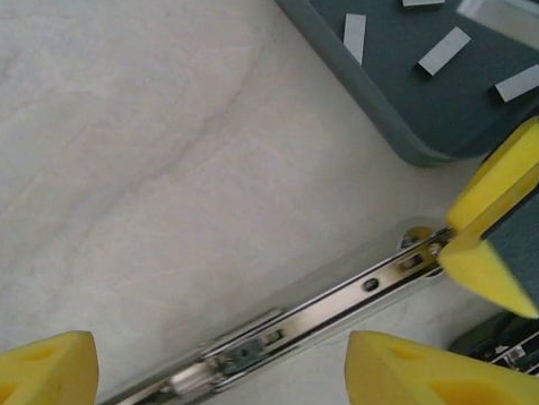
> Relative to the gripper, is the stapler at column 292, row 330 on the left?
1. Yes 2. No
2
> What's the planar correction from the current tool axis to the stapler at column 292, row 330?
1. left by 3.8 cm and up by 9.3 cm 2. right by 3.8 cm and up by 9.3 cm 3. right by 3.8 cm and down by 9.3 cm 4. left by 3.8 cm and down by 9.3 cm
3
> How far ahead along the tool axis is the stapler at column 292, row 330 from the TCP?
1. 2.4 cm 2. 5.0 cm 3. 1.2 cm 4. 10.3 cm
4
